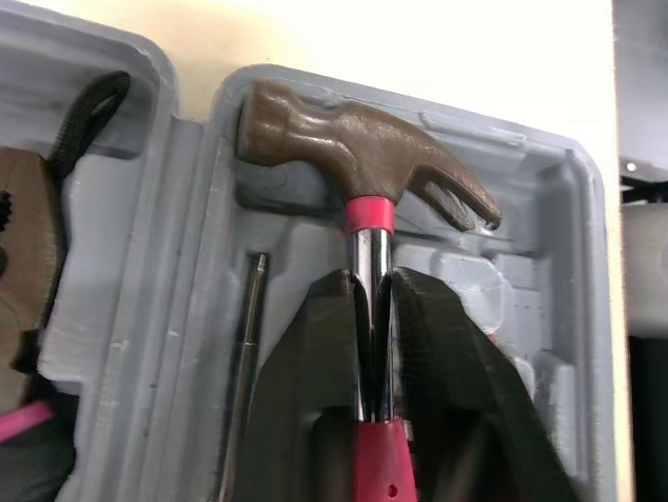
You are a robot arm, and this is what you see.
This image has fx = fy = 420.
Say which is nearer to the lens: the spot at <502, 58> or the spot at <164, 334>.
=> the spot at <164, 334>
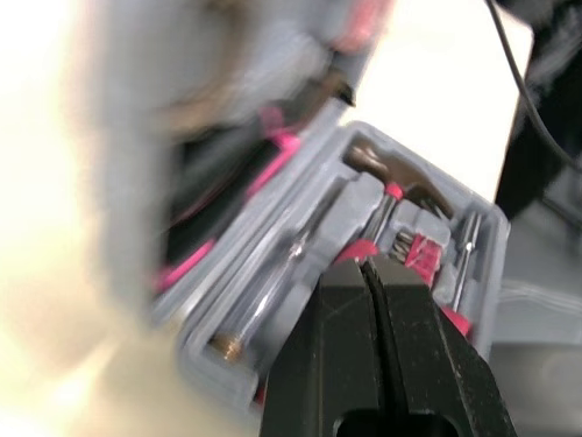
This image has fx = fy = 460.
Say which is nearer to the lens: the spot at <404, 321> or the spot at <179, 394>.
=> the spot at <404, 321>
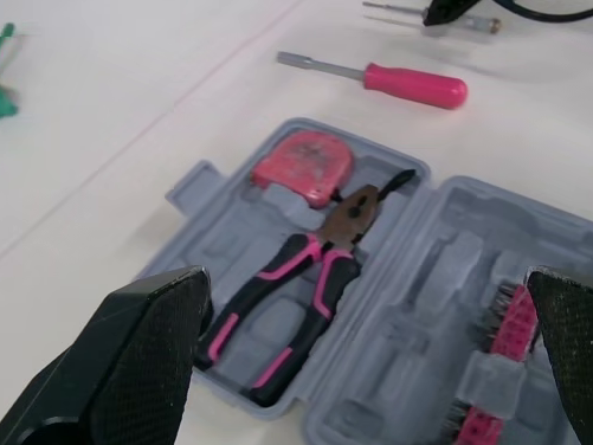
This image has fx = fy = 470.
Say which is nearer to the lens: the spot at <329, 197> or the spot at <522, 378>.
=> the spot at <522, 378>
